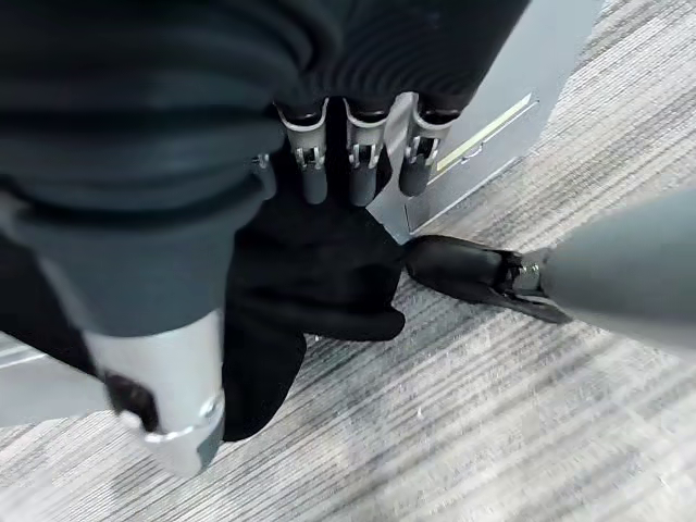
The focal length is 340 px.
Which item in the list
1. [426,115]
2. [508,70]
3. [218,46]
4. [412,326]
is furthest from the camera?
[412,326]

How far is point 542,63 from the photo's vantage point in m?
0.216

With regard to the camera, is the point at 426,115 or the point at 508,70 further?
the point at 508,70

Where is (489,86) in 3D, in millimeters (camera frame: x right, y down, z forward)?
(94, -112, 204)

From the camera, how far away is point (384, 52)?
60 millimetres

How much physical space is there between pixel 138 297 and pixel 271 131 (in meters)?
0.037

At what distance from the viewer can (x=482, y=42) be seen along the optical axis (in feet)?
0.210

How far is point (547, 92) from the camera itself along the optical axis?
10.14 inches

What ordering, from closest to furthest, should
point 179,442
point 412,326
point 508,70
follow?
point 179,442, point 508,70, point 412,326

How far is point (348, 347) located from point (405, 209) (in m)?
0.193

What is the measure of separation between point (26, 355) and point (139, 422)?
157 mm

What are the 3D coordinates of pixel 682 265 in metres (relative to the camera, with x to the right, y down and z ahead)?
(0.120, -0.003, 0.116)

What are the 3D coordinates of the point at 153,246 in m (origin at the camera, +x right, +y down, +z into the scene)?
(-0.028, -0.005, 0.054)

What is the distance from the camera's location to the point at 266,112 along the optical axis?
0.199 ft

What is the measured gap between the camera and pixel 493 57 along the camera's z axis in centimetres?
7.7

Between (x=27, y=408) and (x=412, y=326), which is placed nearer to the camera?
(x=27, y=408)

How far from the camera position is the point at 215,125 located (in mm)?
48

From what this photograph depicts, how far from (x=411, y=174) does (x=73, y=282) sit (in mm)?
135

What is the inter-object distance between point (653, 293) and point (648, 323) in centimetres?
1.5

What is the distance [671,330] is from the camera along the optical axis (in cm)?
12.6

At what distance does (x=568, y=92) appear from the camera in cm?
41.0

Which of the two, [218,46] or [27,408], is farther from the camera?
[27,408]
